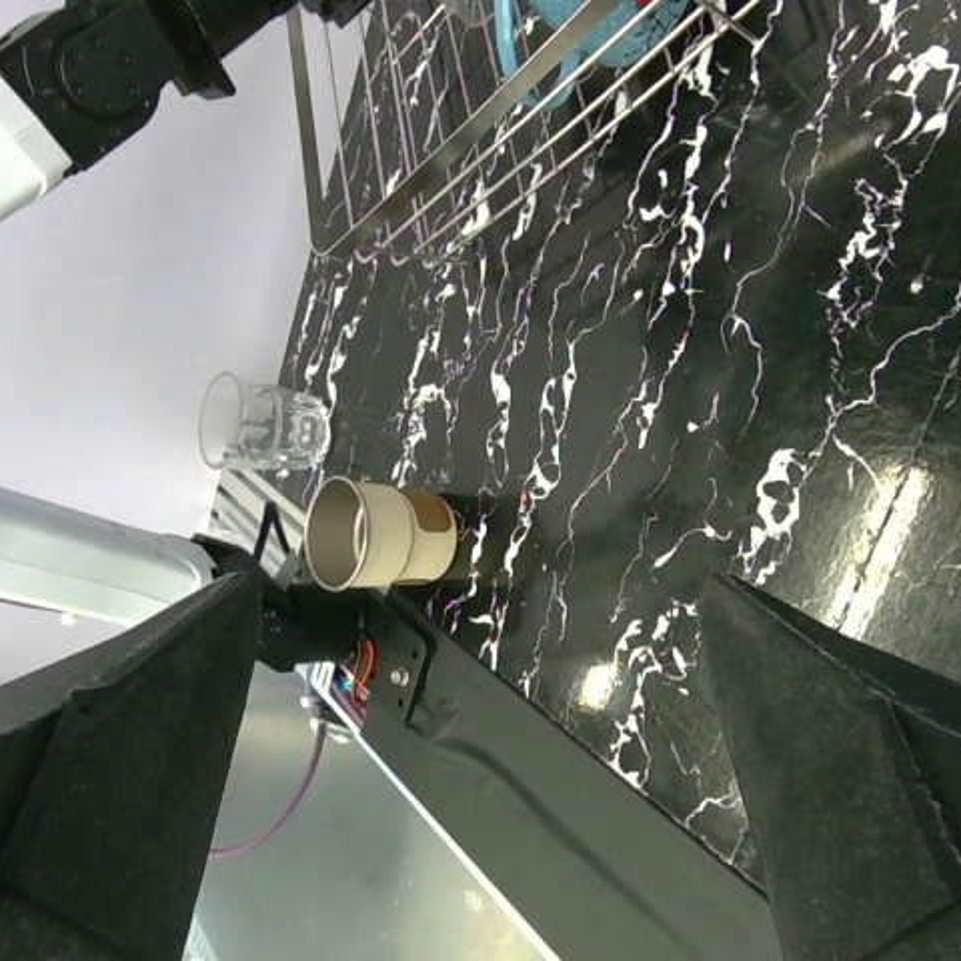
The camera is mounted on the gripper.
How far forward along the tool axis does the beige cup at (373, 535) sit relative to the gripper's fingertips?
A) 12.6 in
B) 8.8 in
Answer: B
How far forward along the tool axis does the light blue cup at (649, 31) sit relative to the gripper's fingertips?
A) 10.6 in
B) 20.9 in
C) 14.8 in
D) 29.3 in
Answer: C
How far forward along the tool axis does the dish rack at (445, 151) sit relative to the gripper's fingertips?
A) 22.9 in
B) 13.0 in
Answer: B
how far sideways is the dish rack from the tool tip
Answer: left by 0.8 in
